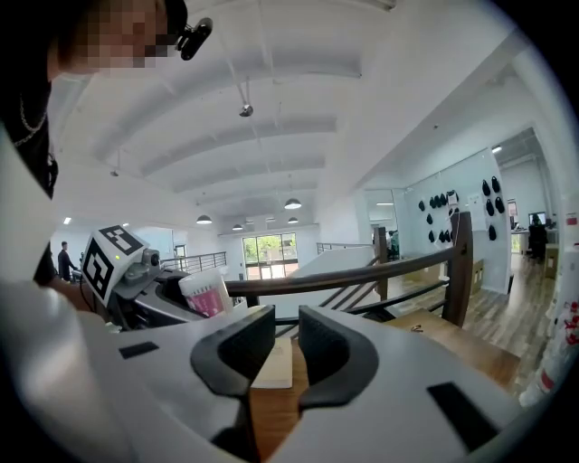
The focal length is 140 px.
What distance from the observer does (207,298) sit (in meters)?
0.137

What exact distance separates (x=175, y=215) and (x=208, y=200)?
4.763 ft

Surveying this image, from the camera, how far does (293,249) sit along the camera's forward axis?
228.28 inches

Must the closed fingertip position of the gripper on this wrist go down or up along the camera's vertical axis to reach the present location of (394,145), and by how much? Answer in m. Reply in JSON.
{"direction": "up", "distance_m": 1.111}

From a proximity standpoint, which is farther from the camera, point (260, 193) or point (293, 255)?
point (293, 255)

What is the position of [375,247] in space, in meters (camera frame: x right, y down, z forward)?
(1.452, 0.175, 2.073)

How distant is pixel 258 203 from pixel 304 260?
10.185ft

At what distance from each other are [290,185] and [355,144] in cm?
330.5

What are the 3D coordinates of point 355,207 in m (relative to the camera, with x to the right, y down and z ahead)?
(1.583, -0.707, 3.075)

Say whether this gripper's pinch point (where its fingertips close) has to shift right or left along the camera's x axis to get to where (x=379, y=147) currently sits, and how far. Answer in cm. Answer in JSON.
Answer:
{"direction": "right", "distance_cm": 121.9}

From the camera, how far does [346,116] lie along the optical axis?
1988 millimetres

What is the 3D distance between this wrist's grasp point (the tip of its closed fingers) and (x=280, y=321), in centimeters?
67.0

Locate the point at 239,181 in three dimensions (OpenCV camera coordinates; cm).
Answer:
(-170.1, -189.4, 432.7)

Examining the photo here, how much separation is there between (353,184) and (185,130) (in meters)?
3.673

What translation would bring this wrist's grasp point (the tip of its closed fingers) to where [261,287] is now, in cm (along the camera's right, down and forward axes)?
(-13.1, 19.2, 53.3)

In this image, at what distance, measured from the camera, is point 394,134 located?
1.112 m

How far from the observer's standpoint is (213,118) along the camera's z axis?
1970mm

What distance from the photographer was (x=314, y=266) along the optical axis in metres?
2.112

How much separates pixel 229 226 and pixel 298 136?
4523 millimetres

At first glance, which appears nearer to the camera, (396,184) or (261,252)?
(396,184)

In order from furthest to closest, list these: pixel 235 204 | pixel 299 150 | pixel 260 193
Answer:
pixel 235 204
pixel 260 193
pixel 299 150

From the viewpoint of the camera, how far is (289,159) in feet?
12.208

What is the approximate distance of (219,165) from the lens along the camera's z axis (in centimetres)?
342.4

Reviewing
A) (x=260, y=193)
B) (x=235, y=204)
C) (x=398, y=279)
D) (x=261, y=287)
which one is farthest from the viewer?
(x=235, y=204)

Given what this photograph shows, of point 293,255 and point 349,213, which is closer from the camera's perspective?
point 349,213

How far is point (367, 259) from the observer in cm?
208.9

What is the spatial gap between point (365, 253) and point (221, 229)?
5.845 metres
